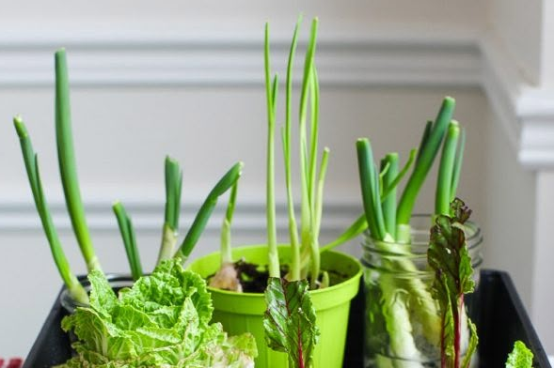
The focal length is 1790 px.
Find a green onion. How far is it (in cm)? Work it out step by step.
Pixel: (287, 163)
Endpoints: (293, 279), (299, 17)
Apparent size = sqrt((299 - 293)**2 + (279 - 17)**2) = 262 px
True size ~ 16.9 cm
Depth = focal length * true size / apparent size = 1790 * 16.9 / 262 = 115.5 cm
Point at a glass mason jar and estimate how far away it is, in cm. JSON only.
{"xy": [403, 311], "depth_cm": 117.1}
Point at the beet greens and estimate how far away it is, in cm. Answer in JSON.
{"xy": [451, 313], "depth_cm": 106.3}
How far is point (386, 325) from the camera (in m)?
1.178
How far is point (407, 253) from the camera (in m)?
1.160
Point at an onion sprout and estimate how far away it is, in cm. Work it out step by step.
Pixel: (70, 162)
Endpoints: (55, 53), (89, 272)
Apparent size = sqrt((89 - 55)**2 + (272 - 53)**2) = 222 px
True size ~ 14.0 cm
Depth = focal length * true size / apparent size = 1790 * 14.0 / 222 = 112.9 cm
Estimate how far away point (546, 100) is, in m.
1.365
